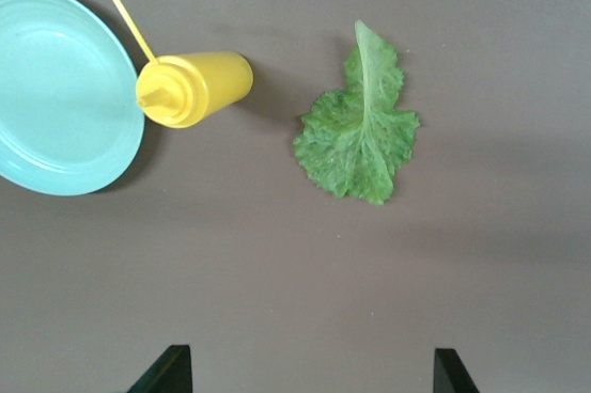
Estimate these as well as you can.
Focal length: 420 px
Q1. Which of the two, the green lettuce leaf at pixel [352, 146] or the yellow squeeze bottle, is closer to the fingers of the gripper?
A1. Should be the yellow squeeze bottle.

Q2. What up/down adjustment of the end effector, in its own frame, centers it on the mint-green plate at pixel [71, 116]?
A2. It's 121 mm up.

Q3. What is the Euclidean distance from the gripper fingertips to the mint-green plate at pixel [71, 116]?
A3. 395 mm from the fingertips.

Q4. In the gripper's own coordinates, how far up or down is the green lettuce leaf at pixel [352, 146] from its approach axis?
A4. The gripper should go 90 mm up.

